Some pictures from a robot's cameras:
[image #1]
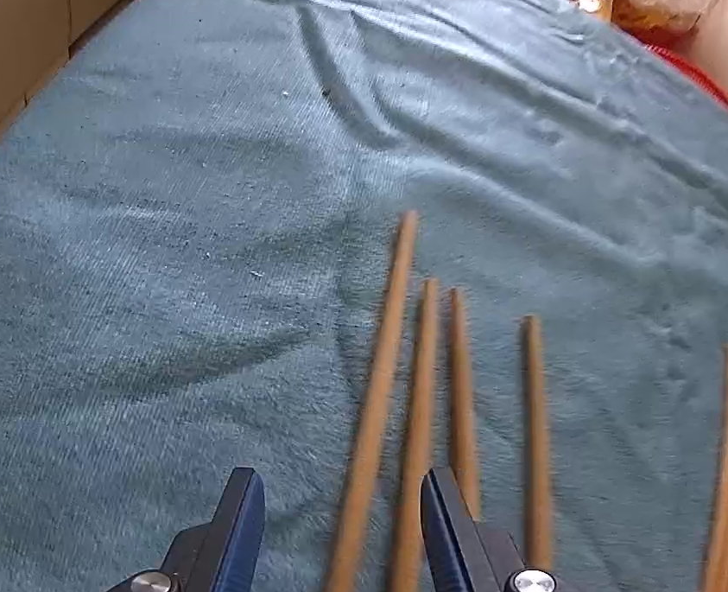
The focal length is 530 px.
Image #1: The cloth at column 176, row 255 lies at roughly 168 mm from the camera.
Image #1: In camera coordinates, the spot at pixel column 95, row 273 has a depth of 154 mm.
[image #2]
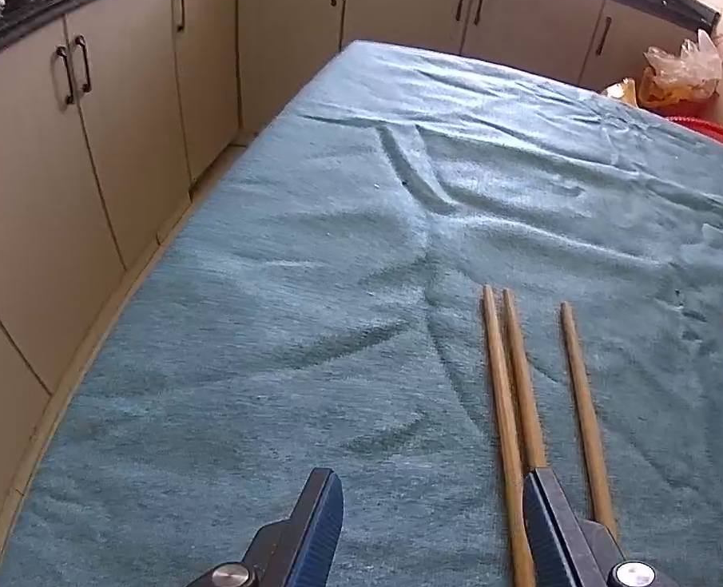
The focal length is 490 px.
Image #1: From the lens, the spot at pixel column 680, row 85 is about 420 mm away.
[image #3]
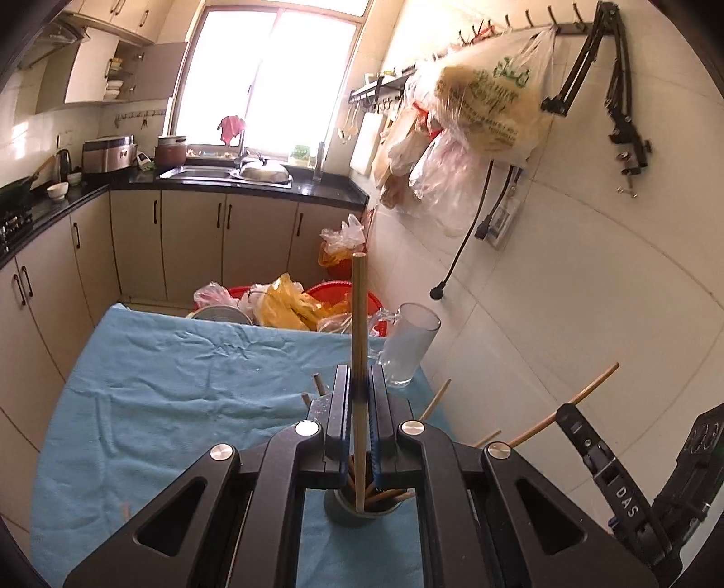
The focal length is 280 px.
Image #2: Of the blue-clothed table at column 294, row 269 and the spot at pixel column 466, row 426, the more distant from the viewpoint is the blue-clothed table at column 294, row 269.
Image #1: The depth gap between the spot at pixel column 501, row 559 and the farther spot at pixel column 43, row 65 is 964 mm.
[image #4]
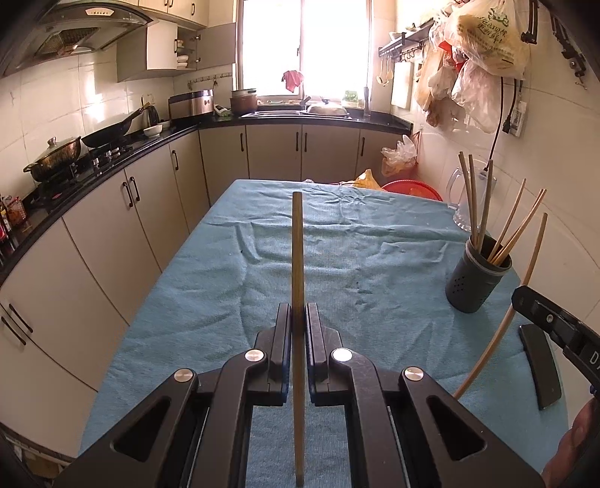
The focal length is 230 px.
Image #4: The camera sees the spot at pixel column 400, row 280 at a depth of 336 mm.
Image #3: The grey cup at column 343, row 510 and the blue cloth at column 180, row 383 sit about 322 mm from each other.
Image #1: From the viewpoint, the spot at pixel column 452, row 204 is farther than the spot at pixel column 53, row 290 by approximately 74 mm.
